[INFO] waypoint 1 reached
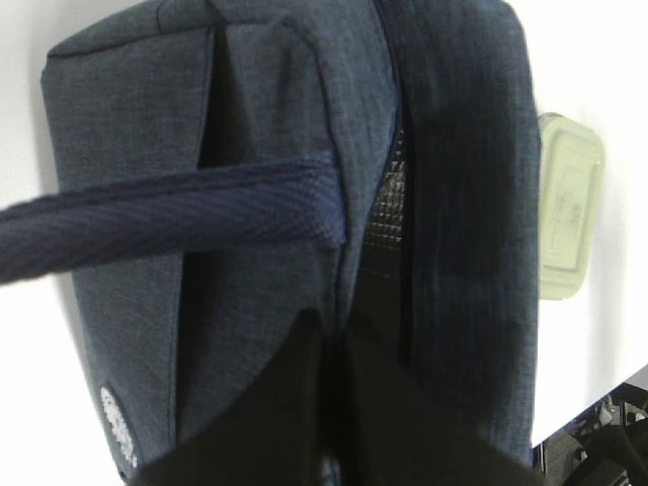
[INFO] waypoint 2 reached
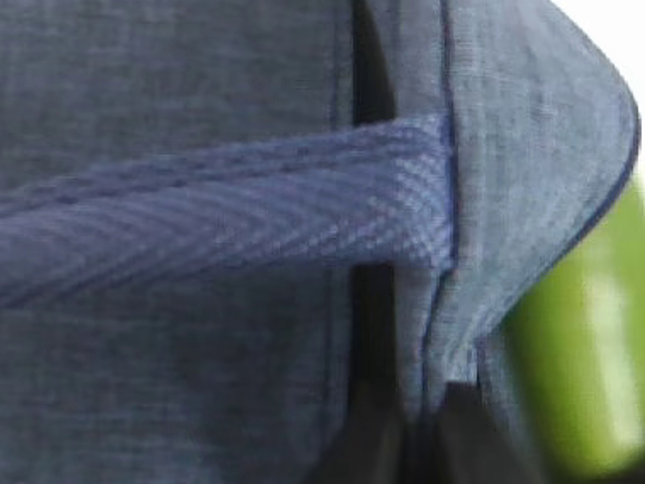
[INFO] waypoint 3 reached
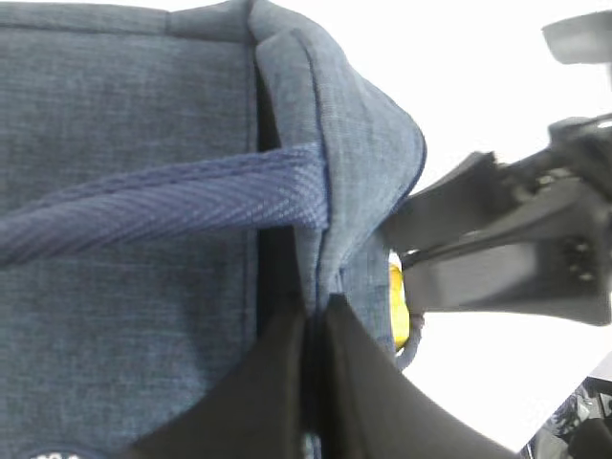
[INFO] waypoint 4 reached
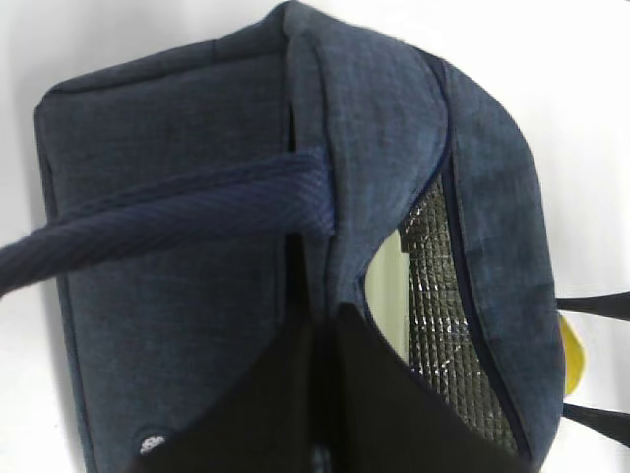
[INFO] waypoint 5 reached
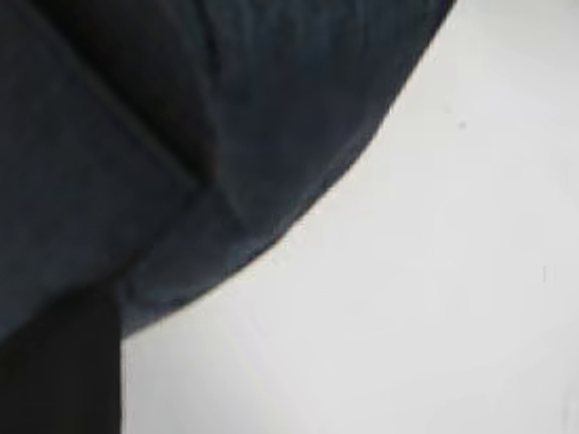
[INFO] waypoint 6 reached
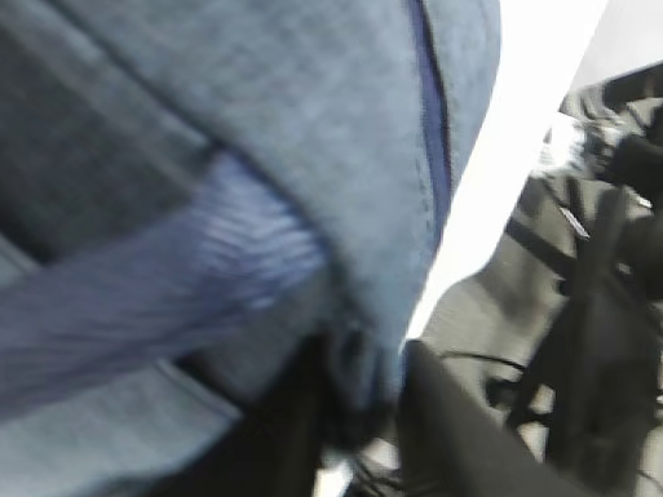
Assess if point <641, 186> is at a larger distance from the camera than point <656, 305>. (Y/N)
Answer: Y
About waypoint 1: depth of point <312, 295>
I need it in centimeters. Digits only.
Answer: 11.9
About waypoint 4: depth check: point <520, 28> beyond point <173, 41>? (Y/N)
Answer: Y
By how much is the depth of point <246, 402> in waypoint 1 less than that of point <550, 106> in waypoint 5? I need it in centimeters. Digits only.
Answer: 35.2
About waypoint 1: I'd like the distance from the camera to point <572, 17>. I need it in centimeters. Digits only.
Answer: 45.8
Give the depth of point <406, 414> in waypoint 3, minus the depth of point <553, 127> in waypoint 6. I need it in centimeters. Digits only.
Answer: -89.7
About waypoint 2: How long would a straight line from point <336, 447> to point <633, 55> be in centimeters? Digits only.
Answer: 38.3
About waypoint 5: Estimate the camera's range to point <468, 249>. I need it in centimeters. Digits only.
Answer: 39.9
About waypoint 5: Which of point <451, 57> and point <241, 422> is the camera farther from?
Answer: point <451, 57>
